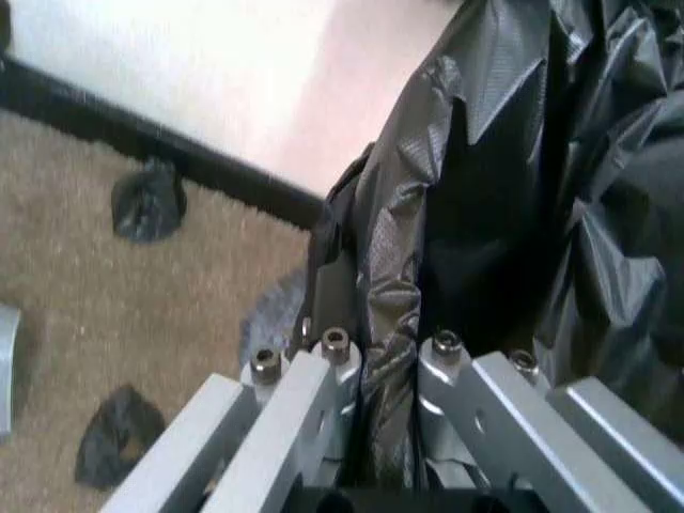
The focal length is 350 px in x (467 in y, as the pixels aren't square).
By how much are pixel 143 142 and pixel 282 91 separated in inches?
6.30

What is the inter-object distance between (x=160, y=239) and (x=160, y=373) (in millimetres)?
106

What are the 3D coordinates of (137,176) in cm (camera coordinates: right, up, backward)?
(-21.5, 6.6, -36.3)

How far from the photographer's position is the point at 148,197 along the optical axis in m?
0.364

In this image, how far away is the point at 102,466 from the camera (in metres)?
0.285

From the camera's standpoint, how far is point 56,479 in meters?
0.270

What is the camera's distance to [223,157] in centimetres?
38.3

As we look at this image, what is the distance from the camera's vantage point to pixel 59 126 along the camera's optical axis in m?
0.344

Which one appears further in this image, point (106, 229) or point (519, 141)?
point (106, 229)

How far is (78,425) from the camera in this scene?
11.30 inches

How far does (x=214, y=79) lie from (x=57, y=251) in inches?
7.42

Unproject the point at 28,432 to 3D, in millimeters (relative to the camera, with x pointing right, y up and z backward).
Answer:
(-246, -102, -270)

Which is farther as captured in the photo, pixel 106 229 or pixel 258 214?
pixel 258 214

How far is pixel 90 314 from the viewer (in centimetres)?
31.5

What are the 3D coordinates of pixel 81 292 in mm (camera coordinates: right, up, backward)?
(-240, -23, -317)

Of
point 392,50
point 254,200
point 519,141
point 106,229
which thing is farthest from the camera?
point 254,200

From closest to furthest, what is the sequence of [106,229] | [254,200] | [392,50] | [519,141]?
[519,141] → [392,50] → [106,229] → [254,200]

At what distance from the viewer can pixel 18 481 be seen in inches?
10.23

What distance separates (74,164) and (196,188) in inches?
4.57

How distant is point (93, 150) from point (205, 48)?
166 mm

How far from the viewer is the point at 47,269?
309 millimetres

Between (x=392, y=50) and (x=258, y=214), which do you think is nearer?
(x=392, y=50)

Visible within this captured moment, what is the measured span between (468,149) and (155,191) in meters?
0.351
